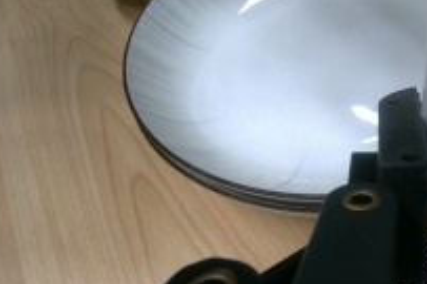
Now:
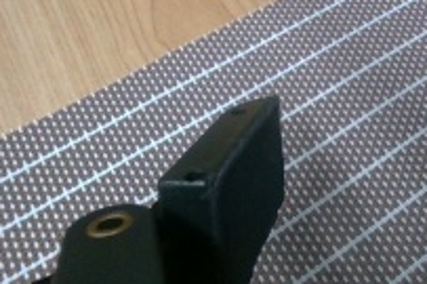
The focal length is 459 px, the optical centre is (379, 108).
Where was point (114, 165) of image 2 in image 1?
out of view
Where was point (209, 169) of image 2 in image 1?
on the gripper
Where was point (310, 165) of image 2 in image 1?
out of view
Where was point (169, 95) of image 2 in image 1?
out of view
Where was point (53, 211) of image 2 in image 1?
out of view
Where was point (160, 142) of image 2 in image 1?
out of view
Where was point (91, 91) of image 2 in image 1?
out of view
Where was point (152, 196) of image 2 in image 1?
out of view
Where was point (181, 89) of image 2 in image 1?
out of view
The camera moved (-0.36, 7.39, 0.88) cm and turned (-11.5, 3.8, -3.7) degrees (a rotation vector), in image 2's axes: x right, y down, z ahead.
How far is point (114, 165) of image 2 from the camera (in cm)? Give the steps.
Same point in image 1: out of view, so can't triangulate
Depth by eye ≈ 11.5 cm
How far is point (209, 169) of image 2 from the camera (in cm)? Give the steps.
Same point in image 1: it moves with the camera, so can't triangulate
Depth by eye ≈ 6.6 cm
